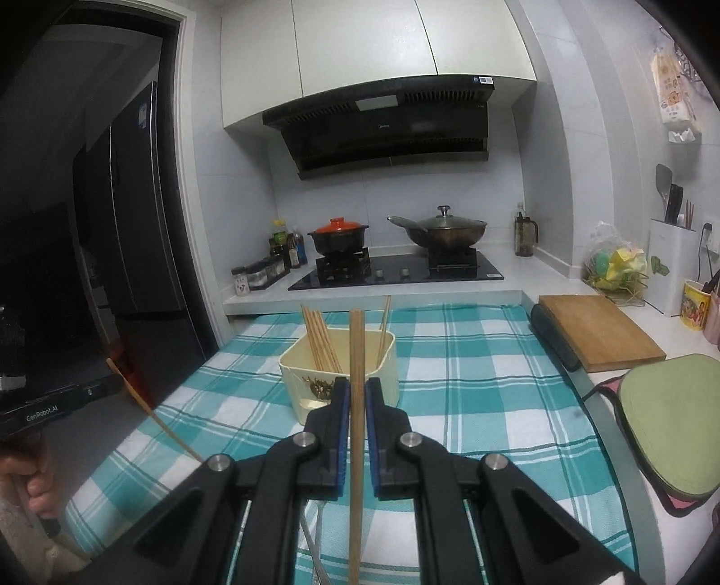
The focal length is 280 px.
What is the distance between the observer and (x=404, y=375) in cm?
53.0

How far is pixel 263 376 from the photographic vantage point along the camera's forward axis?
1.924ft

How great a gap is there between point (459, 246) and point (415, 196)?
1.441 ft

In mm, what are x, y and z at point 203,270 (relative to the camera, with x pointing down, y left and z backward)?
(-147, 539, -870)

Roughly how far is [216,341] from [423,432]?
34.12 inches

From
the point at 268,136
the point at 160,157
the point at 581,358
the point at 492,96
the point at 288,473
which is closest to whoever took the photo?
the point at 288,473

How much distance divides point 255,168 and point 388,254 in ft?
2.574

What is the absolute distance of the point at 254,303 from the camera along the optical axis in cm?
93.3

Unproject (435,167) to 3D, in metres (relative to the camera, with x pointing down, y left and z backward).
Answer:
(-0.670, -0.371, -1.123)

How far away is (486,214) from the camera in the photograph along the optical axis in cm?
115.2

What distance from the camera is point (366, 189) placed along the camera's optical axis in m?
1.241

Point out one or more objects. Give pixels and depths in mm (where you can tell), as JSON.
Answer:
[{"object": "orange-lidded pot", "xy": [340, 236], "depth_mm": 1021}, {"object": "cutting board", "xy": [594, 333]}, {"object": "wok", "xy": [439, 232], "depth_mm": 868}]

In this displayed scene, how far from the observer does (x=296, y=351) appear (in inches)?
17.69

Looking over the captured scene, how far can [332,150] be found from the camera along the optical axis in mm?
1062

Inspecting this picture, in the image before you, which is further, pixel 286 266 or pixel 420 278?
pixel 286 266

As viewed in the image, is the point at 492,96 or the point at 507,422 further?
the point at 492,96

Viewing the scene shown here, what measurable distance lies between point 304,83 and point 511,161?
0.968m

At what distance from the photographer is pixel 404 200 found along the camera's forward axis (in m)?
1.225
